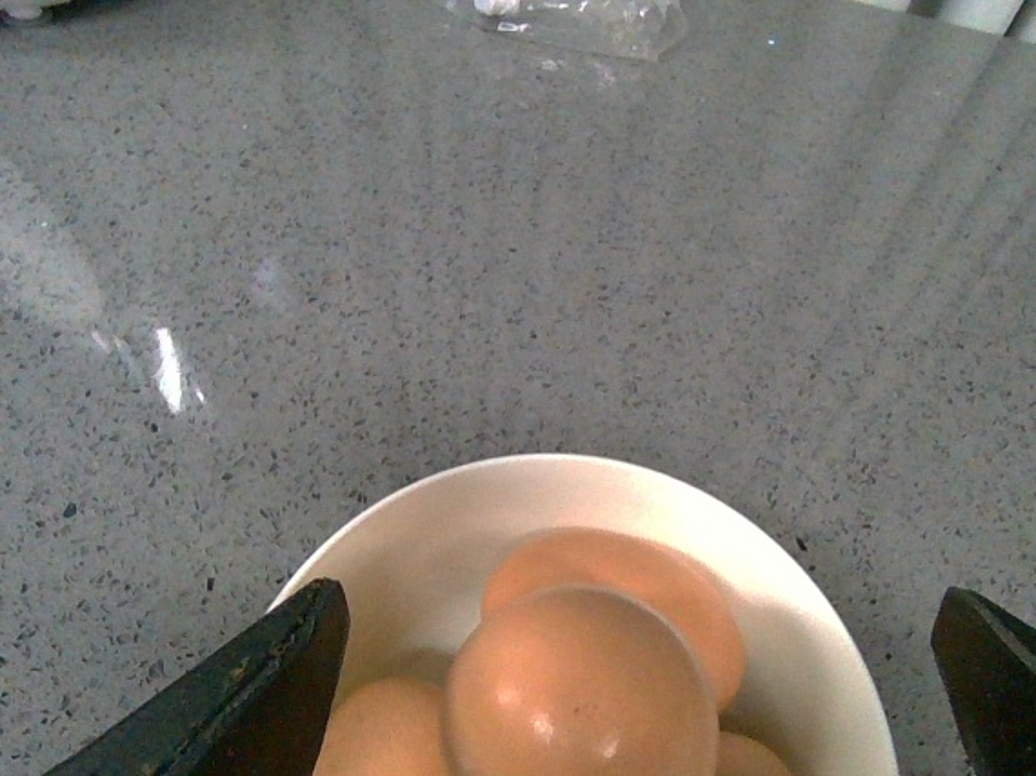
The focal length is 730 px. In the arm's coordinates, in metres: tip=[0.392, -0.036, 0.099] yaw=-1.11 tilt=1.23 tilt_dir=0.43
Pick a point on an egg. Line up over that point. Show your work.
Egg: pixel (580, 727)
Where the gripper would land: (628, 607)
Offset right in the picture ≈ -0.007 m
Offset up in the picture ≈ -0.016 m
Picture right, in the arm's axes = (cos(yaw), sin(yaw)) = (cos(-1.11), sin(-1.11)) = (0.445, -0.896)
Picture up, in the arm's axes = (-sin(yaw), cos(yaw)) = (0.896, 0.445)
Move = offset right · picture right + offset up · picture up = -0.007 · (0.445, -0.896) + (-0.016) · (0.896, 0.445) = (-0.017, -0.001) m
New position = tip + move = (0.392, -0.036) + (-0.017, -0.001) = (0.375, -0.037) m
Length of the move = √((-0.017)² + (-0.001)²) = 0.017 m
Lined up to begin with (within 0.02 m)? 0.017 < 0.02, so yes
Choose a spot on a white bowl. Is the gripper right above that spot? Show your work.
White bowl: pixel (415, 558)
Where the gripper would land: (628, 607)
Offset right in the picture ≈ -0.037 m
Offset up in the picture ≈ 0.032 m
Picture right, in the arm's axes = (cos(yaw), sin(yaw)) = (cos(-1.11), sin(-1.11)) = (0.445, -0.896)
Picture up, in the arm's axes = (-sin(yaw), cos(yaw)) = (0.896, 0.445)
Move = offset right · picture right + offset up · picture up = -0.037 · (0.445, -0.896) + 0.032 · (0.896, 0.445) = (0.012, 0.047) m
New position = tip + move = (0.392, -0.036) + (0.012, 0.047) = (0.404, 0.011) m
Length of the move = √(0.012² + 0.047²) = 0.049 m
Lined up (within 0.02 m)? 0.049 ≥ 0.02, so no
